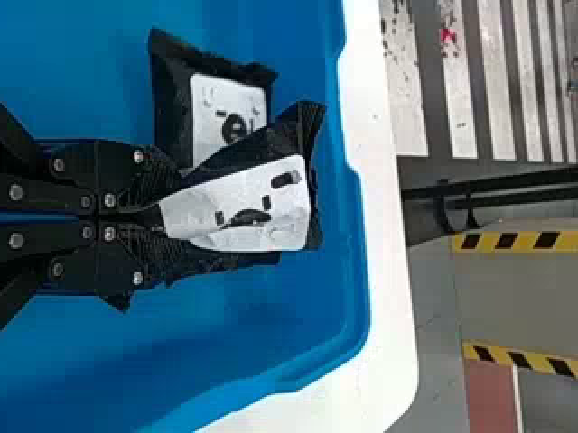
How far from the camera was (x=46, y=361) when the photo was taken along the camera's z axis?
197 mm

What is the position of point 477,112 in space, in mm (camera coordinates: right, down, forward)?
(1336, -736, 2694)

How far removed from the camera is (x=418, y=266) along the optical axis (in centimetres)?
196.4

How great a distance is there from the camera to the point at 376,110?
42.0cm

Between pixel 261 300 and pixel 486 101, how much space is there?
10.183 feet

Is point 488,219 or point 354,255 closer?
point 354,255

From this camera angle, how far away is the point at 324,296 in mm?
260

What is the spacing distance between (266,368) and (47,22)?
0.217 metres

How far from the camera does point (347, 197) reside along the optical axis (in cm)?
25.6

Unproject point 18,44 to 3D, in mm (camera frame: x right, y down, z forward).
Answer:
(-136, -87, 203)

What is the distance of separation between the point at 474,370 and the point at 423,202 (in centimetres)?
110.2

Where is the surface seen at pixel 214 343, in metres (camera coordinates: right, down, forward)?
(-0.045, 0.077, 0.239)

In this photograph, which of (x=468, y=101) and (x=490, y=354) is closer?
(x=490, y=354)

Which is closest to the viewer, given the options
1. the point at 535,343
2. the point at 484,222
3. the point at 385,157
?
the point at 385,157

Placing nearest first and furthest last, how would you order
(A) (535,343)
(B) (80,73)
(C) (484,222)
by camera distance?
(B) (80,73) < (A) (535,343) < (C) (484,222)

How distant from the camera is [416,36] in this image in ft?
6.989

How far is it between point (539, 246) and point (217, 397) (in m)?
2.130

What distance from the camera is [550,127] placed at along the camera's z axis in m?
4.167

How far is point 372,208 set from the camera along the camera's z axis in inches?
15.88

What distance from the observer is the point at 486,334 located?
2.113m

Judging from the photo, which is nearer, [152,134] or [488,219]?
[152,134]

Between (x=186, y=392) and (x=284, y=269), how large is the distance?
0.375 ft

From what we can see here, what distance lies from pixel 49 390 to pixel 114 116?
14.8 cm
